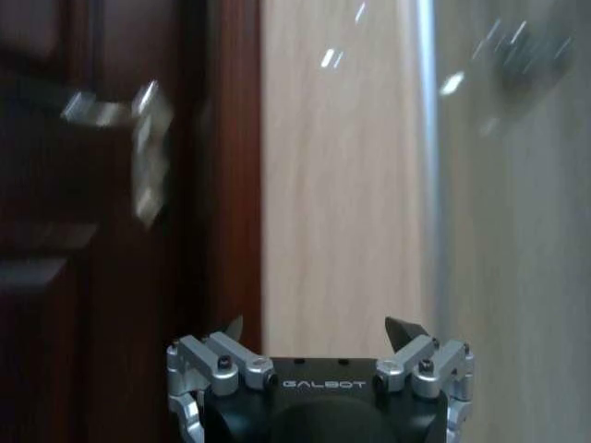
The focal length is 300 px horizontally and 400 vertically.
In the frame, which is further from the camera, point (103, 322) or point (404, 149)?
point (404, 149)

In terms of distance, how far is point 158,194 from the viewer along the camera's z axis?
1.411 ft

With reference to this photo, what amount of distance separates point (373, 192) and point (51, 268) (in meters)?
0.526

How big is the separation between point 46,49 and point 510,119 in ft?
5.154

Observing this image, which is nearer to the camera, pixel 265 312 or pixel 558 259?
pixel 265 312

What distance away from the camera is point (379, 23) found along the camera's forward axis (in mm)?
670

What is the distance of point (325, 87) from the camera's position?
54.4 centimetres

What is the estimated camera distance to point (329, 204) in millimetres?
530

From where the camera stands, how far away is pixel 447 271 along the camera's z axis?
71.7 centimetres

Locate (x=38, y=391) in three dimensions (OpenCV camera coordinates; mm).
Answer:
(-305, 147, 349)

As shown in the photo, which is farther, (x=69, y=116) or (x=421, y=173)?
(x=421, y=173)

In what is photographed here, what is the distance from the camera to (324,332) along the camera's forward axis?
50.6 cm

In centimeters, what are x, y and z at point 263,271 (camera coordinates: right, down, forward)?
(-5.0, 4.9, 41.5)

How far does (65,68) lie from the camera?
38.0 centimetres

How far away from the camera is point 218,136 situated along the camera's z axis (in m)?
0.403

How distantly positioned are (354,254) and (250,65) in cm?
30.5

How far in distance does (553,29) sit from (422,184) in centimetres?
99.4

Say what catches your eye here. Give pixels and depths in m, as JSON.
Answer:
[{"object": "blurred door handle", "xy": [138, 138], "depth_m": 0.421}]
